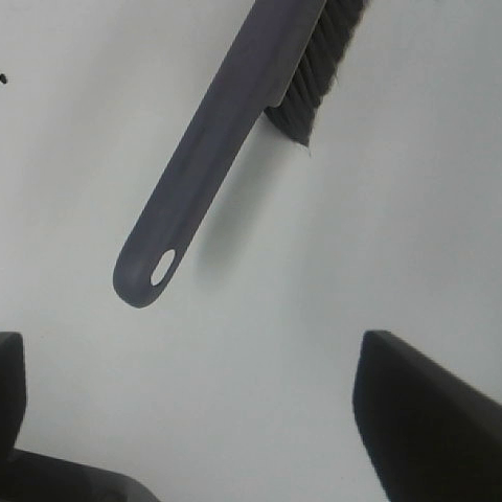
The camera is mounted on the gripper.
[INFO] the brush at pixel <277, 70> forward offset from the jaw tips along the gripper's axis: 206 mm
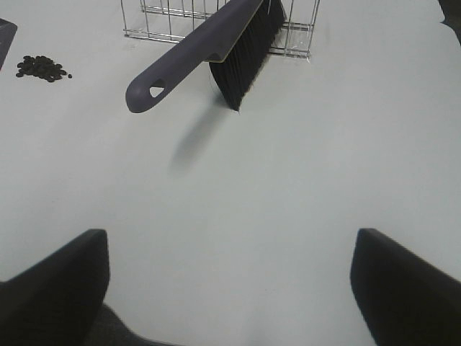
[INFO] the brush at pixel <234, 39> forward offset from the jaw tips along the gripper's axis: 376 mm
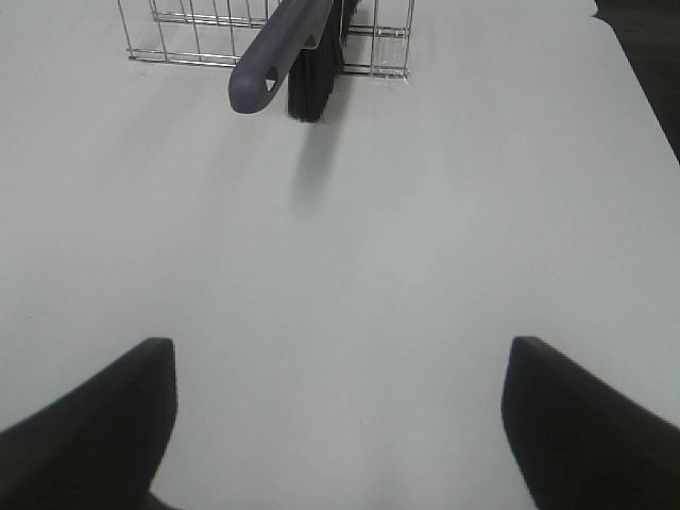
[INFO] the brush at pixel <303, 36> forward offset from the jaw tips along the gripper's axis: 364 mm
